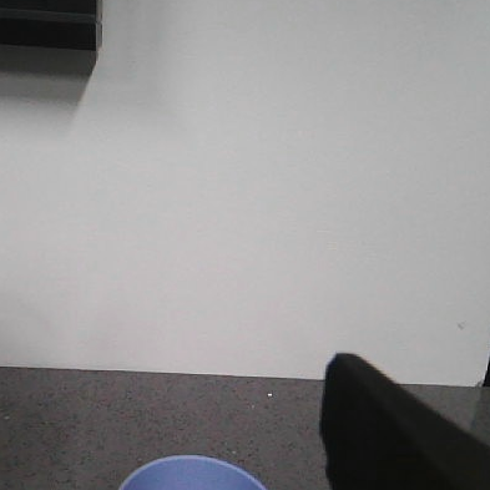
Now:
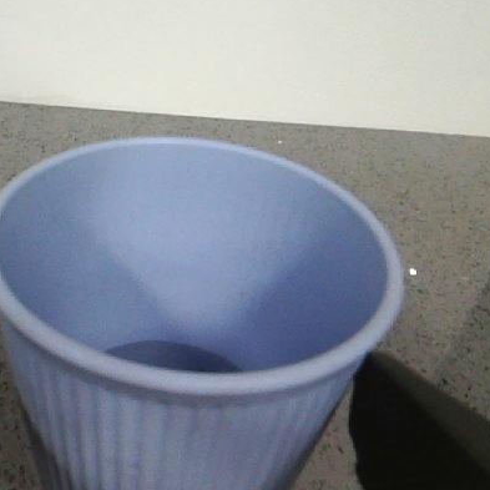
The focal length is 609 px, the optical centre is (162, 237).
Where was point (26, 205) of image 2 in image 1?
[126, 488]
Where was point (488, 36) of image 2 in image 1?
[404, 321]
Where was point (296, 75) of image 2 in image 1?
[277, 347]
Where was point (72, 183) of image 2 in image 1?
[144, 474]
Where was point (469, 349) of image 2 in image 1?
out of view
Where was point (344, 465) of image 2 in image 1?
out of view
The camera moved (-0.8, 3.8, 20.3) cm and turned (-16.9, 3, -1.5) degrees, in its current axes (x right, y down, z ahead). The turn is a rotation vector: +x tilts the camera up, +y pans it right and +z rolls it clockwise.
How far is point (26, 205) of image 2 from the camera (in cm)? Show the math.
Match in image 1: (126, 488)
Lens distortion: small
Without the rotation = (126, 488) rotated by (16.9, -3, 1.5) degrees = (93, 295)
Parallax in y = 295 − 205 = 90 px
Pixels from centre = 295 − 237 = 58 px
Depth = (focal length × move down − pixels from centre × move ahead) ÷ parallax = (609 × 3.8 − 58 × 20.3) ÷ 90 = (2314.2 − 1177.4) ÷ 90 = 1136.8 ÷ 90 = 12.6 cm
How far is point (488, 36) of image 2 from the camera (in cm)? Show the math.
Match in image 1: (404, 321)
Lens distortion: small
Without the rotation = (404, 321) rotated by (16.9, -3, 1.5) degrees = (368, 146)
Parallax in x = 368 − 488 = -120 px
Pixels from centre = 368 − 162 = 206 px
Depth = (focal length × move right − pixels from centre × move ahead) ÷ parallax = (609 × (-0.8) − 206 × 20.3) ÷ (-120) = (-487.2 − 4181.8) ÷ (-120) = -4669 ÷ (-120) = 38.9 cm
